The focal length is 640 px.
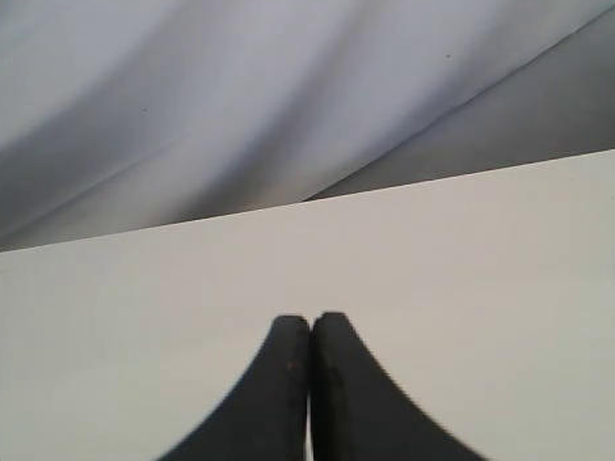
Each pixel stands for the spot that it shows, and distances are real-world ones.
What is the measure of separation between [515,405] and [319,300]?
0.626ft

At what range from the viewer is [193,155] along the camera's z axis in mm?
971

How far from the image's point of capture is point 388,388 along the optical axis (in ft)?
0.293

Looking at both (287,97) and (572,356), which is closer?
(572,356)

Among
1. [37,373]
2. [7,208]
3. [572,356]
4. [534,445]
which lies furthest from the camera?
[7,208]

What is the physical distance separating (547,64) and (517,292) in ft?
1.858

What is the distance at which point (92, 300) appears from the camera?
61.5 centimetres

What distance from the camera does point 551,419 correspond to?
372 mm

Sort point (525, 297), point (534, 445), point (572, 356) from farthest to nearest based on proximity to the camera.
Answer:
1. point (525, 297)
2. point (572, 356)
3. point (534, 445)

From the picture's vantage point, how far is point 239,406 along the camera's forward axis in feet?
0.272

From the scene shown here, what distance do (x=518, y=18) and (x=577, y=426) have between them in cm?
69.0

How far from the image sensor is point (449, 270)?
0.532 meters

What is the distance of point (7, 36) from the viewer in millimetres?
868

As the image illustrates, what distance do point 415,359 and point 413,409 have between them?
37.0cm

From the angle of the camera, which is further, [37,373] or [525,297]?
[37,373]

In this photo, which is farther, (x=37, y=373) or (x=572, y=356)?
(x=37, y=373)

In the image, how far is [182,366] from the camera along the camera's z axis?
0.492m

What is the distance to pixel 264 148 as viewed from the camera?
38.25 inches

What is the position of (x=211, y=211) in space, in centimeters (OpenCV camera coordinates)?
(-15.2, -3.0, 101.9)

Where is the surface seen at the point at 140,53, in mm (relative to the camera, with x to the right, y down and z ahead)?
(-233, -248, 898)

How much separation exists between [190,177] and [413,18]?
0.401 metres

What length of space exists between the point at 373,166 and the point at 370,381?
92.3 cm

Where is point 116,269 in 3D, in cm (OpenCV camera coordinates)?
(-19.7, 4.0, 66.6)
